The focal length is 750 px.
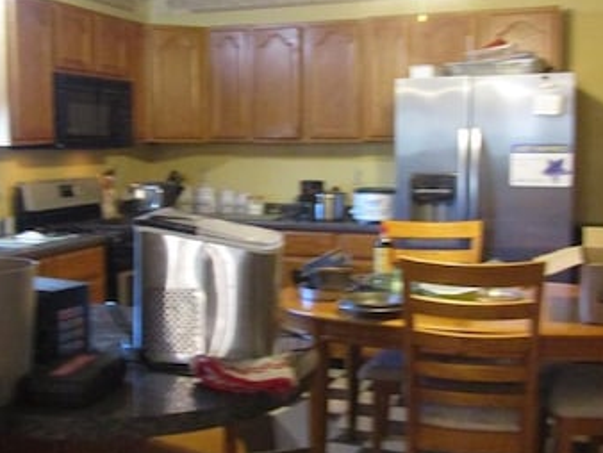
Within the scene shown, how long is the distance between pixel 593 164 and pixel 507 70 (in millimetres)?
924

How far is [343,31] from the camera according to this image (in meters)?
4.75

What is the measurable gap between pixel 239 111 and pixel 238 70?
276mm

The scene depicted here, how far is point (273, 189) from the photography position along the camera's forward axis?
5331 mm

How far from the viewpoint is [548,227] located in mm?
4102

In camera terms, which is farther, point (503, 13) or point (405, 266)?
point (503, 13)

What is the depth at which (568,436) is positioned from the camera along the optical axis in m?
2.57

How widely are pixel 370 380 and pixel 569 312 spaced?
0.77m

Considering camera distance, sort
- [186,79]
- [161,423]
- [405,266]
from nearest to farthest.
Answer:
[161,423] < [405,266] < [186,79]

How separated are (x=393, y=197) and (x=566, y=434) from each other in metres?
2.26

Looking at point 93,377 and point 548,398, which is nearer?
point 93,377

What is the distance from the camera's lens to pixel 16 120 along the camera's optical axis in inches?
152

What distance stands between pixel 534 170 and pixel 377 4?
5.25ft

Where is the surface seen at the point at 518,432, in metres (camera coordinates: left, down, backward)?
(-0.70, 0.66, -2.46)

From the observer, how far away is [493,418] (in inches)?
99.0

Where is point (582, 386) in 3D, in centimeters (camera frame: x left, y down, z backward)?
(-100, 57, -273)

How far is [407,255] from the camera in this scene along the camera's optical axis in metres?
3.37

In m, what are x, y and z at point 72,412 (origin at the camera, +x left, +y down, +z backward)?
(0.39, 0.31, -1.25)

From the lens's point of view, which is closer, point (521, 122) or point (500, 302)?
point (500, 302)

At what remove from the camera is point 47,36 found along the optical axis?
160 inches

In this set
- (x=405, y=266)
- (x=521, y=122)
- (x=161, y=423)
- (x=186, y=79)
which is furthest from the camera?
(x=186, y=79)

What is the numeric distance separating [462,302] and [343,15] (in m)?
2.96

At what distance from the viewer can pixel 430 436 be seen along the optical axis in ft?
8.25
